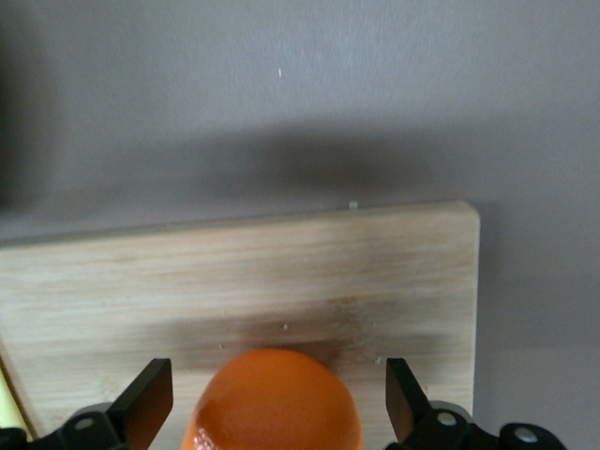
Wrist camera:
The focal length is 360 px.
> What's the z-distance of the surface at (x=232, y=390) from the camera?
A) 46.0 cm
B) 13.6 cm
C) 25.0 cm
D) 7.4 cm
B
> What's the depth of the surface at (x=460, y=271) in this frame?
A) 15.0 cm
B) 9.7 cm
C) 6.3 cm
A
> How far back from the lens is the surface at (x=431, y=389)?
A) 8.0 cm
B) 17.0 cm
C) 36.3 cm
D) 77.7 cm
B
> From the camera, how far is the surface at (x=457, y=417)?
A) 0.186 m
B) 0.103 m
B
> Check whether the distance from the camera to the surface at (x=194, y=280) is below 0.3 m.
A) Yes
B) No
A
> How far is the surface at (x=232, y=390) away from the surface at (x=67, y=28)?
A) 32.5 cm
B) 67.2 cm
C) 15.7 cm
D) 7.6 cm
C
